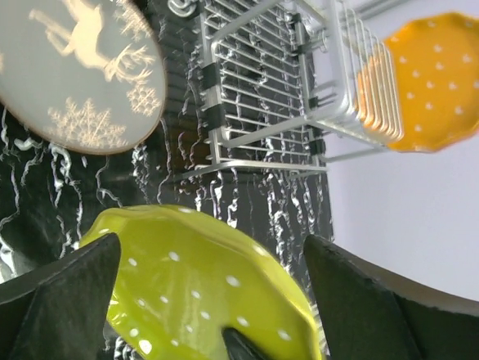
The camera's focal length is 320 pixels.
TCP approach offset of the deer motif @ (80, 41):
28.3 centimeters
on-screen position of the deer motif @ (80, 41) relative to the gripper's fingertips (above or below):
above
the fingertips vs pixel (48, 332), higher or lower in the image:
higher
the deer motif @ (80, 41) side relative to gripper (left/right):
left
